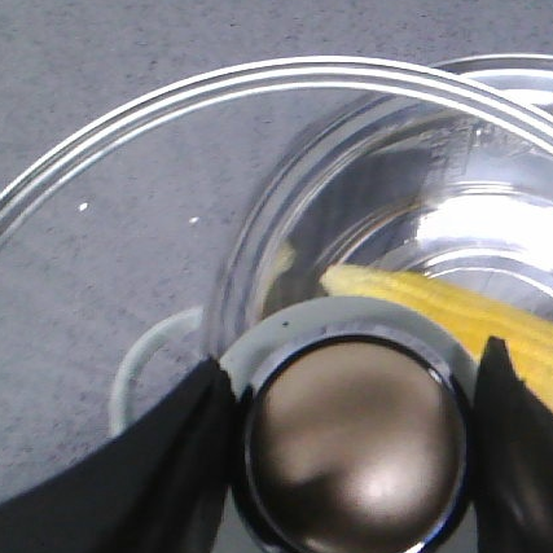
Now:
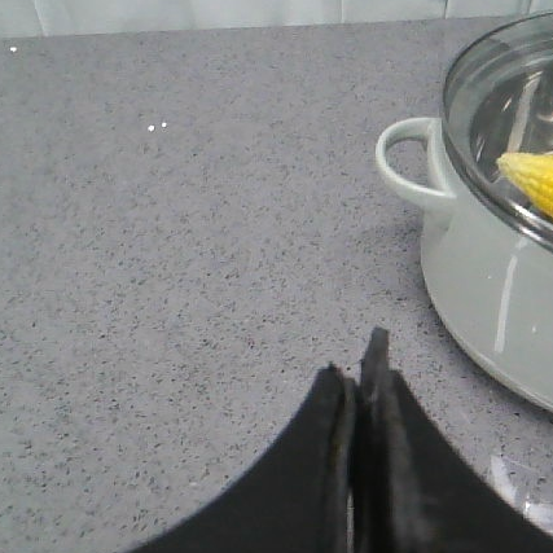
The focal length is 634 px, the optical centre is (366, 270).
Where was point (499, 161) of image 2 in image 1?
[323, 281]
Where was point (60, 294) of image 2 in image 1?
out of view
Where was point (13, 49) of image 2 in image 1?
out of view
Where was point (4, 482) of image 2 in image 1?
out of view
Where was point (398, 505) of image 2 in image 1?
on the gripper
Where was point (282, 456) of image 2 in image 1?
on the gripper
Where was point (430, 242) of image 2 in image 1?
hidden
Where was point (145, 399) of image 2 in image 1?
out of view
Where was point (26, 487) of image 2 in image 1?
out of view
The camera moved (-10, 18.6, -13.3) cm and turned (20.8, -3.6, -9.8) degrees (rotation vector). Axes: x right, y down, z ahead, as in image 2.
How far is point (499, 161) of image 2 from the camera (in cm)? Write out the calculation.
In image 1: (323, 281)
Lens distortion: small
With the camera's turn undone = (323, 281) rotated by (-20.8, 3.6, 9.8) degrees = (339, 517)
Parallax in y = 517 - 161 = 356 px
Pixels from centre = 517 - 270 = 247 px
Depth = (focal length * move down - pixels from centre * move ahead) / parallax = (634 * 18.6 - 247 * (-13.3)) / 356 = (11792.4 - (-3285.1)) / 356 = 15077.5 / 356 = 42.4 cm
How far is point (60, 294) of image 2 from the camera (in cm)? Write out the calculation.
In image 1: out of view, so can't triangulate
Depth: about 44.1 cm
